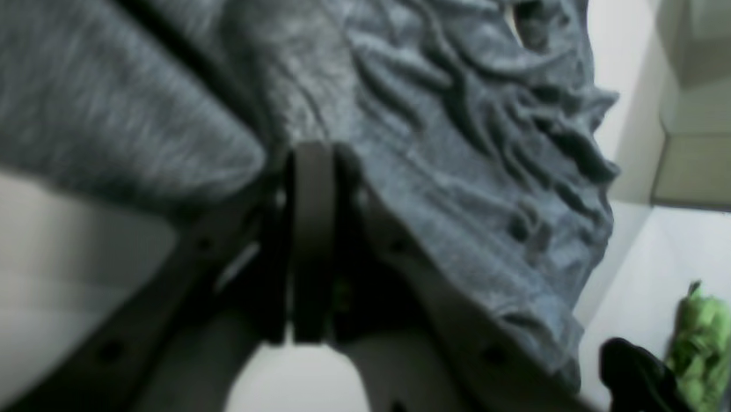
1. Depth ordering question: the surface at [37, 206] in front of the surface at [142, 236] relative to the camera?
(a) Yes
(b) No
(a)
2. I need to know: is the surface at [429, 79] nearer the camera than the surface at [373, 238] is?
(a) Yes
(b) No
(b)
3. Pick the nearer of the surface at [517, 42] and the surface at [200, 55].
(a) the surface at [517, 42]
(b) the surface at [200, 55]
(b)
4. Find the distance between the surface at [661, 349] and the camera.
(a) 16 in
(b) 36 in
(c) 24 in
(b)
